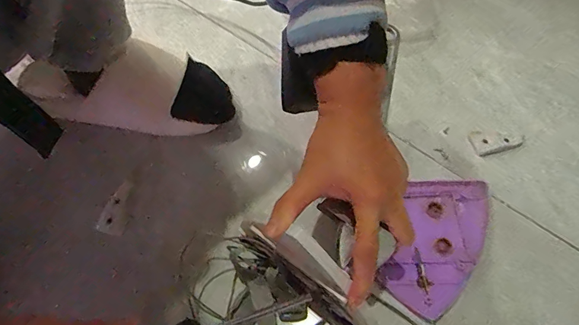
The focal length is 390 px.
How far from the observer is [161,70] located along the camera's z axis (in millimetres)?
457

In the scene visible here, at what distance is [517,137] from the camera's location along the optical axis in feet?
1.481

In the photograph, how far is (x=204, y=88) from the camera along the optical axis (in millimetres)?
480

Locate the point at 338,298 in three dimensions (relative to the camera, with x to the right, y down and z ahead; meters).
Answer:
(0.037, 0.101, 0.292)

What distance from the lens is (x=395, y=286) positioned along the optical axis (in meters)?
0.363

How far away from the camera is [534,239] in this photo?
1.302 feet

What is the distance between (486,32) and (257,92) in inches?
13.25

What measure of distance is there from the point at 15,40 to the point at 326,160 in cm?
27.4

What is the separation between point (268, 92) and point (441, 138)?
224 millimetres

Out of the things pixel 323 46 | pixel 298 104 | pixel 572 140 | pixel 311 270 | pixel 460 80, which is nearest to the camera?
pixel 323 46

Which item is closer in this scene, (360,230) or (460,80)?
(360,230)

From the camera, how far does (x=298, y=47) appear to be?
0.281 meters

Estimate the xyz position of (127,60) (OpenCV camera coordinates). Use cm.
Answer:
(-18.5, -11.7, 44.8)

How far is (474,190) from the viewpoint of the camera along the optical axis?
1.344 feet

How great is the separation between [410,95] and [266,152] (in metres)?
0.194

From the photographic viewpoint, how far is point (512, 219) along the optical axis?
0.407m

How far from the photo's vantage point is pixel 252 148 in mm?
469

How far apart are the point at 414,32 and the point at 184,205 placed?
383 mm

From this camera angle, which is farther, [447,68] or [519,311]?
[447,68]

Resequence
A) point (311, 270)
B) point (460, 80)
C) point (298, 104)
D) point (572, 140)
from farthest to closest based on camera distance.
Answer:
point (460, 80), point (572, 140), point (298, 104), point (311, 270)

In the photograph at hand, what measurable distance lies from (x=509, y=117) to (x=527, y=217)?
5.16 inches

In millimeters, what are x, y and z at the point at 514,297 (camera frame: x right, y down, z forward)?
(209, 126, 364)
